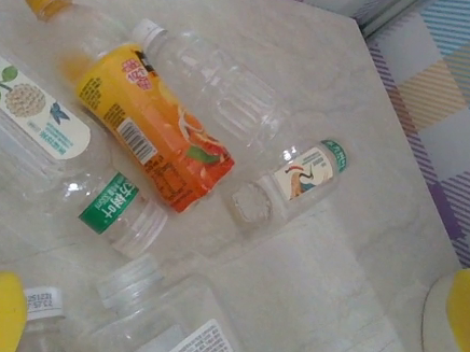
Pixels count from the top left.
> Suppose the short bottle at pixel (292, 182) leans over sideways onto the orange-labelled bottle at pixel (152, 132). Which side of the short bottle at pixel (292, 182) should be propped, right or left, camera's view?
left
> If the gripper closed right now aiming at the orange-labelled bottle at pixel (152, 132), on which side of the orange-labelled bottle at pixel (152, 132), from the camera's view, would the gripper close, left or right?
right
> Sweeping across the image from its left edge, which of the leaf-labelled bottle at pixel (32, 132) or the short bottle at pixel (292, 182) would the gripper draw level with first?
the leaf-labelled bottle
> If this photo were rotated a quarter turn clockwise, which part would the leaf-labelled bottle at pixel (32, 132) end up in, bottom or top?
top
